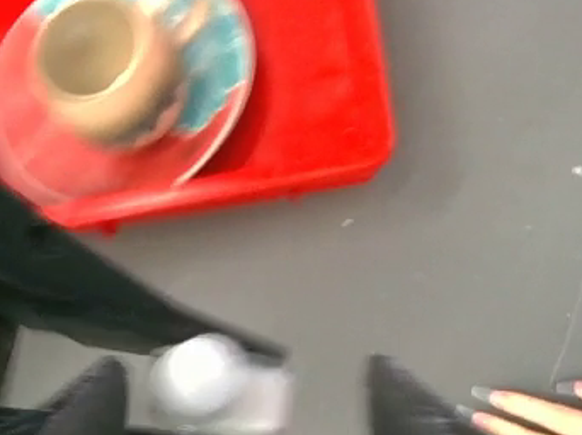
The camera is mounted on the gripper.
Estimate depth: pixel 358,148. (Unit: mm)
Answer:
500
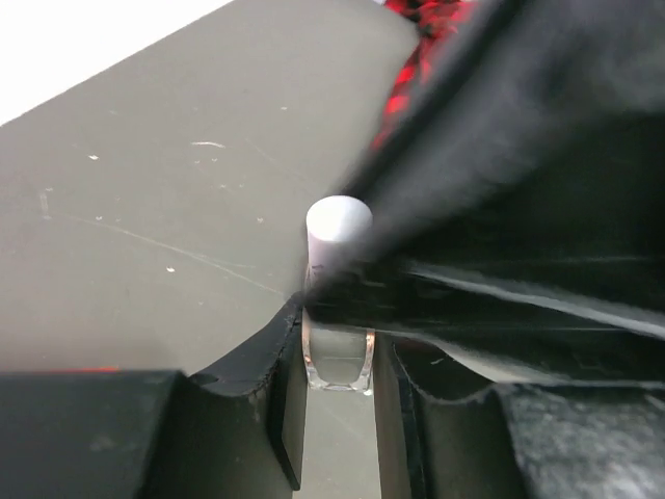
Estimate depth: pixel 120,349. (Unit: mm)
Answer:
391
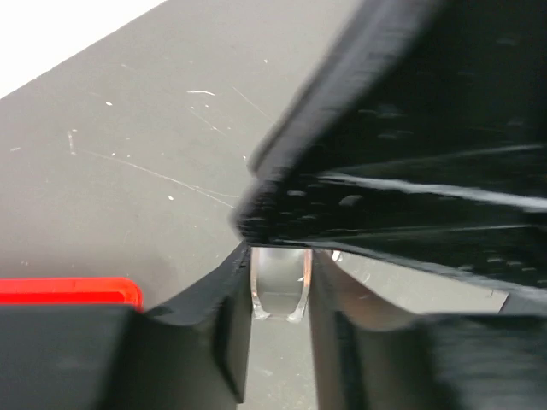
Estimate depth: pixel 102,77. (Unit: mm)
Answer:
510
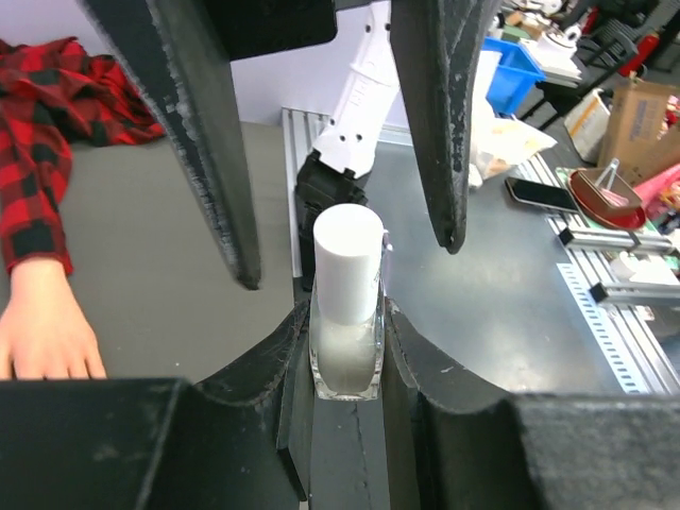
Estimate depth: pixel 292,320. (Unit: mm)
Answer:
123
